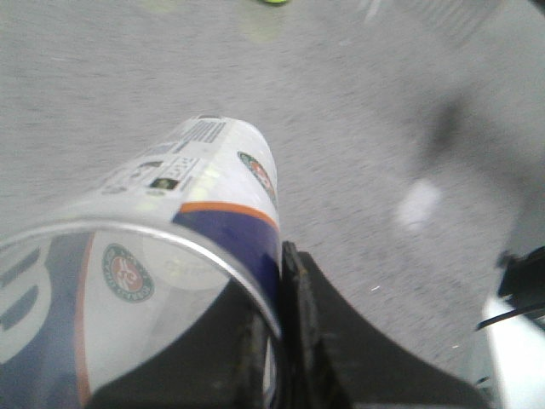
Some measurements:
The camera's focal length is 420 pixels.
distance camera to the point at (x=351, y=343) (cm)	7.2
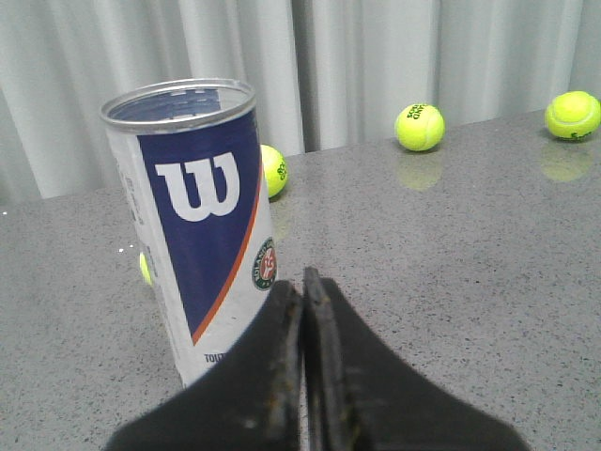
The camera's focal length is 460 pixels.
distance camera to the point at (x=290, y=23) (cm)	63.0
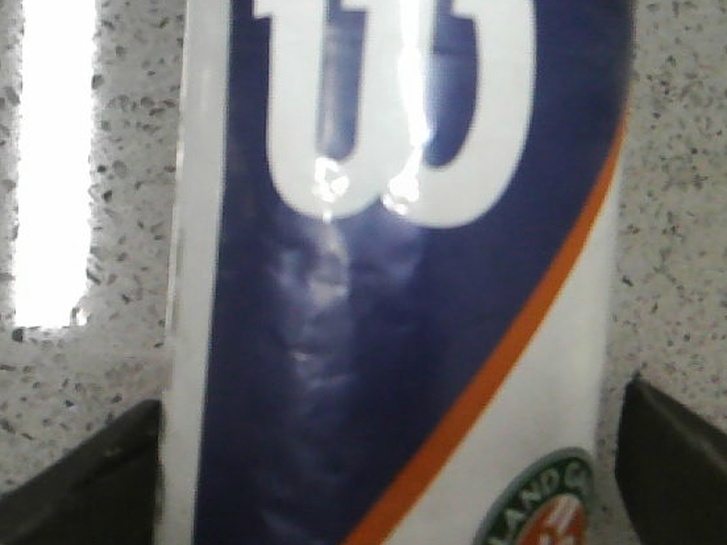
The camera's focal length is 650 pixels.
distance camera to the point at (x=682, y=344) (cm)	17.1
